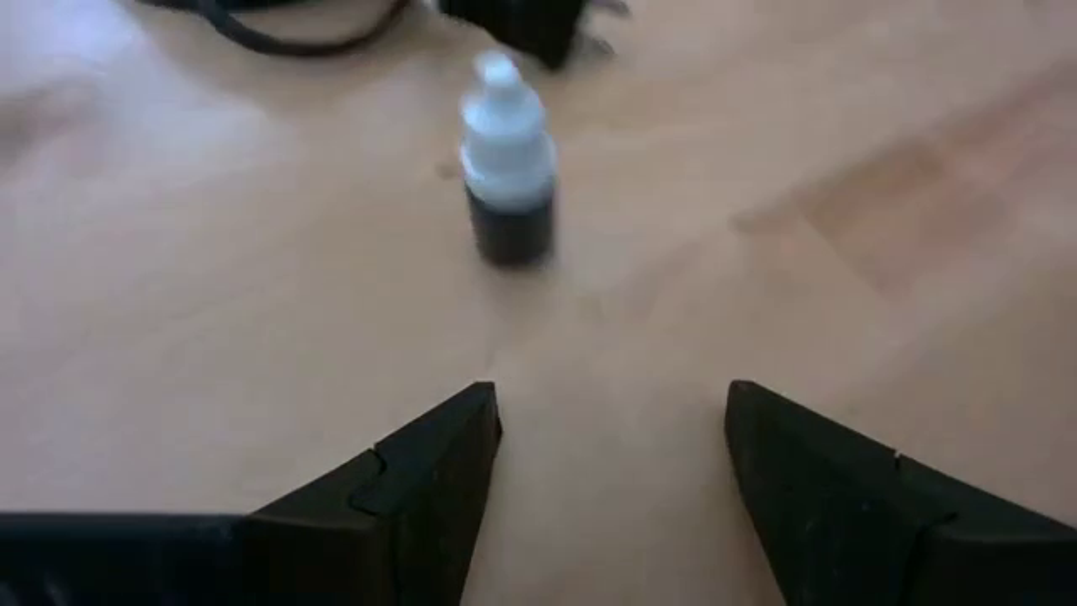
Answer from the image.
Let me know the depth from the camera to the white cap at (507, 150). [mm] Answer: Around 98 mm.
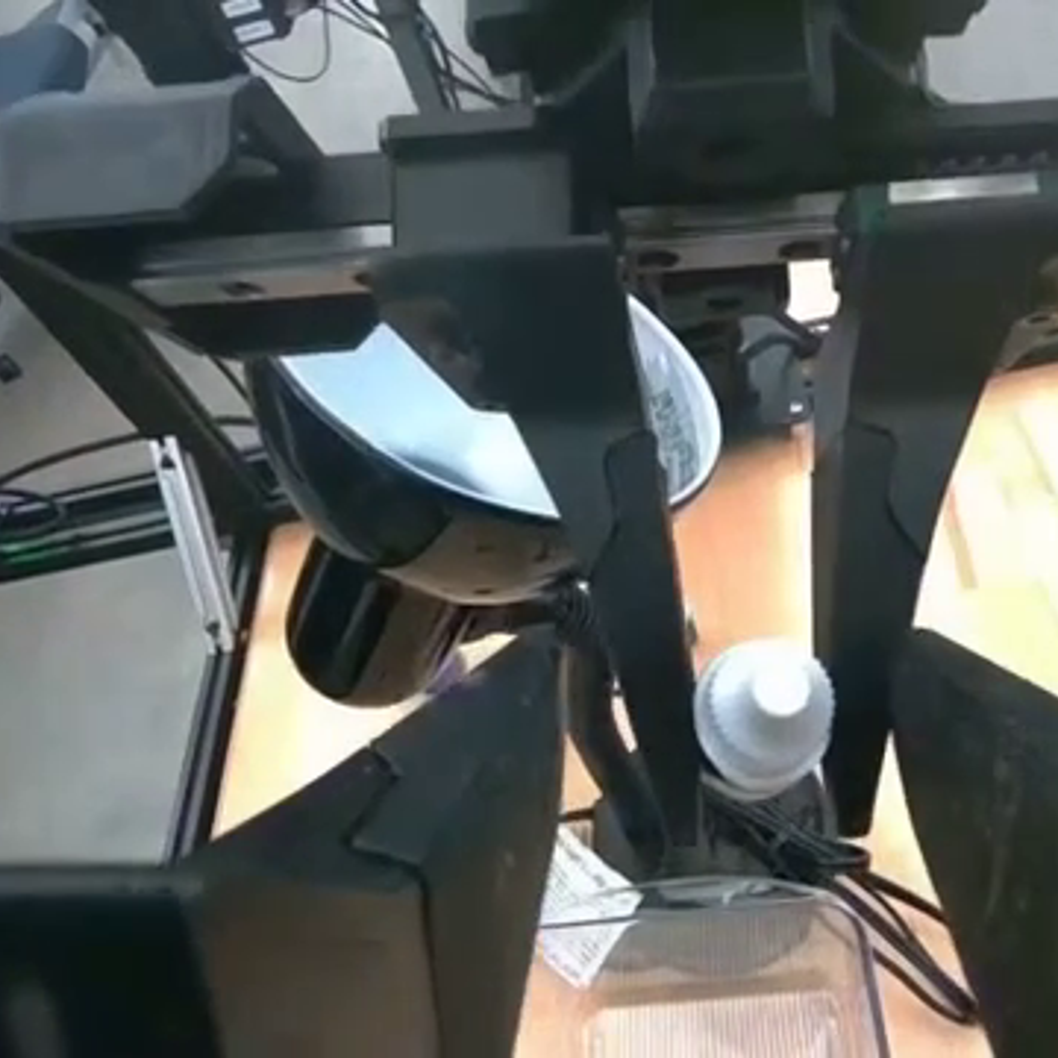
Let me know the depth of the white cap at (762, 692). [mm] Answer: Around 114 mm.
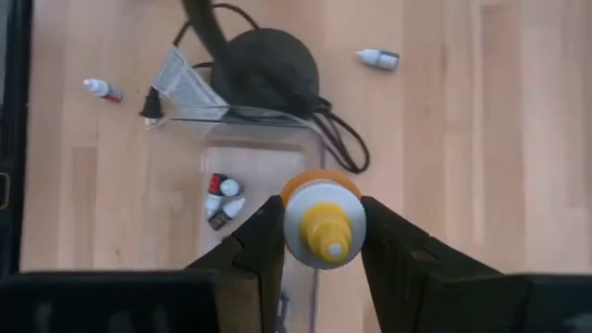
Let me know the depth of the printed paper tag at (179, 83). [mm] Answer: Around 328 mm.
